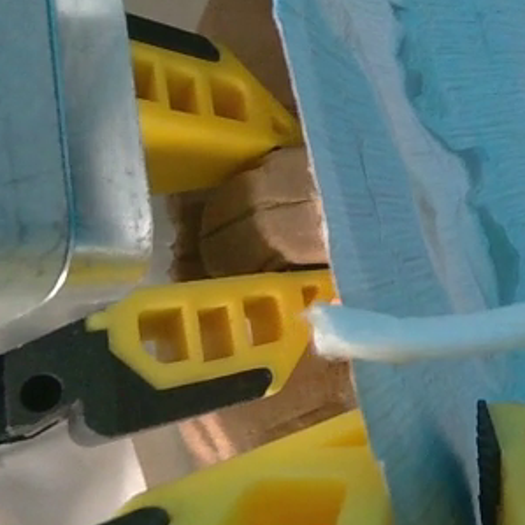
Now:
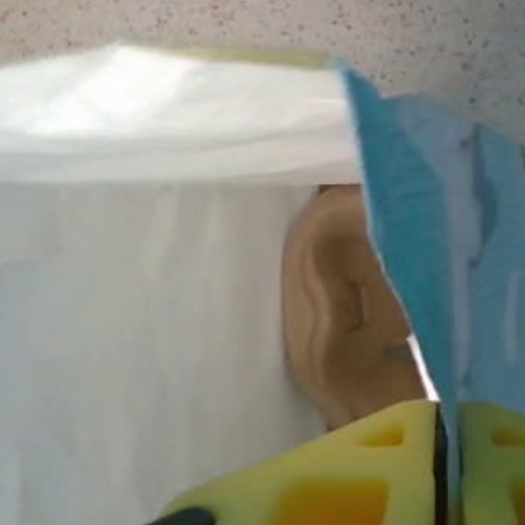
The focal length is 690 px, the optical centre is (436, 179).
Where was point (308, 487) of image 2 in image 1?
on the gripper
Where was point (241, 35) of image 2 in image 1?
out of view
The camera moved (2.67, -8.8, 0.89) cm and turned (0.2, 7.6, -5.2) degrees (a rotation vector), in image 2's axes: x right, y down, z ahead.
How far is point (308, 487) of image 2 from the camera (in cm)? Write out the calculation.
Same point in image 1: it moves with the camera, so can't triangulate
Estimated depth ≈ 7.0 cm
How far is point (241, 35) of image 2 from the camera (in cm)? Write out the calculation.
Same point in image 1: out of view, so can't triangulate
Estimated depth ≈ 37.3 cm
